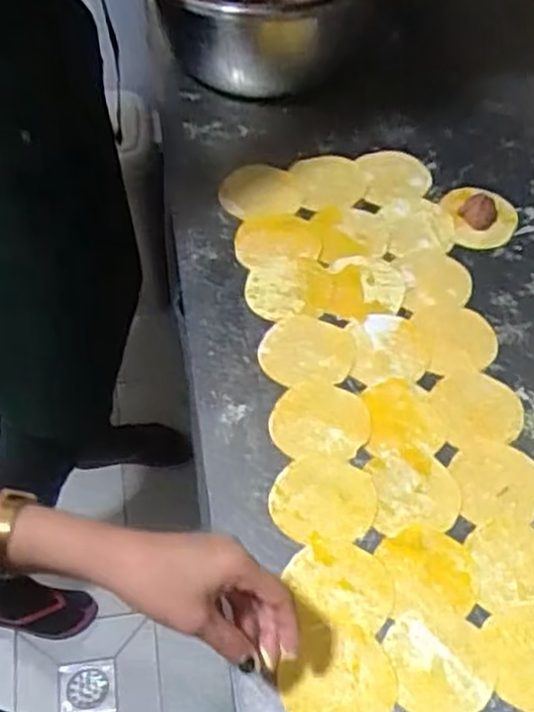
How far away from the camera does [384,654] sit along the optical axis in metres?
0.518

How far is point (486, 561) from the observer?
1.848ft

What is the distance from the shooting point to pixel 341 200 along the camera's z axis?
0.817 metres

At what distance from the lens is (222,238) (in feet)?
2.595

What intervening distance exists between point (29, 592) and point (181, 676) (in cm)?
30.5

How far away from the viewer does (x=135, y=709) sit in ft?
4.117

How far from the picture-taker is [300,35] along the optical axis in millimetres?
853

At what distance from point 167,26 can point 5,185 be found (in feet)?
0.815

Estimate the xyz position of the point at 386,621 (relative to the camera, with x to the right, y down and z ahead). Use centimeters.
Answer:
(9.1, 20.0, 53.3)

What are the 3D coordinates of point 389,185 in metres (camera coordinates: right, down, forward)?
(0.134, -0.170, 0.837)

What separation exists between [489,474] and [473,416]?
56 mm

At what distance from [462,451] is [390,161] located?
1.212 feet

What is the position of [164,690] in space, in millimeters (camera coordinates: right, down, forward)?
(-181, 597, 1268)

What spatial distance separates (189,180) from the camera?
87.0 cm

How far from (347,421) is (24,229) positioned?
1.394 ft

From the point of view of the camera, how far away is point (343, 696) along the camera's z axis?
1.633 feet

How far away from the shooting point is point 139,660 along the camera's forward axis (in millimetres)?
1304

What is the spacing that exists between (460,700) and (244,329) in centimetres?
38.1
